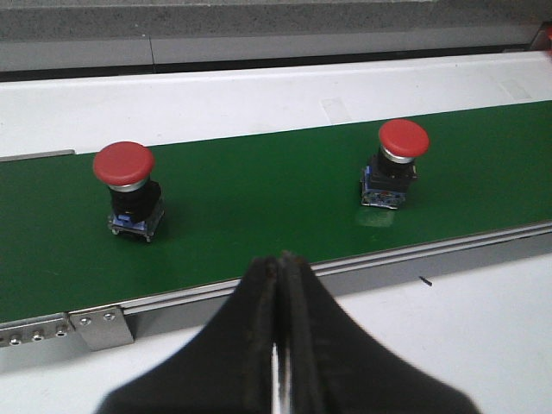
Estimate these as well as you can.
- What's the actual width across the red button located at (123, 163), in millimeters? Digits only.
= 38
